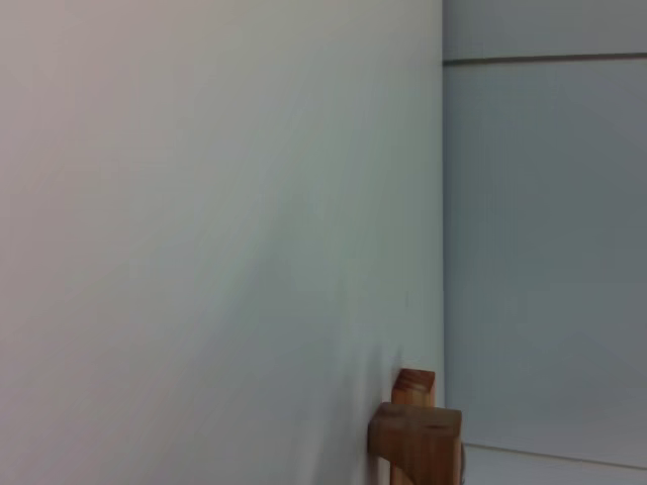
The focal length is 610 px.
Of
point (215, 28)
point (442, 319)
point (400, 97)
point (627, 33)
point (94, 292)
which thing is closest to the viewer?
point (94, 292)

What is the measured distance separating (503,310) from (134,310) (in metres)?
0.502

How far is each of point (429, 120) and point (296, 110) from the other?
27.9 cm

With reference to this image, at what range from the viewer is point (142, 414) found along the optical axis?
2.80 inches

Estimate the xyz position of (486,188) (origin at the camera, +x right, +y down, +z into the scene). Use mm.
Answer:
(135, -45, 491)

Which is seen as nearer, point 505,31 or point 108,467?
point 108,467

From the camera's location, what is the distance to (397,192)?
26.7 cm

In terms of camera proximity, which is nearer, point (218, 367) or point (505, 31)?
point (218, 367)

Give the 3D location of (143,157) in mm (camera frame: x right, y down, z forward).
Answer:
(-20, -10, 70)

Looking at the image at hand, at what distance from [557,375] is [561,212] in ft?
0.527

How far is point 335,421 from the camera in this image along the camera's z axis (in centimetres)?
16.2

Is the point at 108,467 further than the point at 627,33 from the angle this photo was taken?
No

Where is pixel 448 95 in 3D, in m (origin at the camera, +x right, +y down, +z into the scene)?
(0.100, -0.114, 0.470)

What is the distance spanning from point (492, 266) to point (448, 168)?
93 mm

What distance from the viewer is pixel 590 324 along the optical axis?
518 mm

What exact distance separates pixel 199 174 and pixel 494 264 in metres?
0.462

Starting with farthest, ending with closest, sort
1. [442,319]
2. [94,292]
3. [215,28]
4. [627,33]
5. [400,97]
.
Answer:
[442,319]
[627,33]
[400,97]
[215,28]
[94,292]

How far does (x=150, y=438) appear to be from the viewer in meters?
0.073

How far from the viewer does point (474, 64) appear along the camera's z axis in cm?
45.9

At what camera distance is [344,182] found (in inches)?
6.61

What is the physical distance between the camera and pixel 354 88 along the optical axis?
0.586ft

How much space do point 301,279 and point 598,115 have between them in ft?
1.293

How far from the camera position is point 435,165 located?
434mm
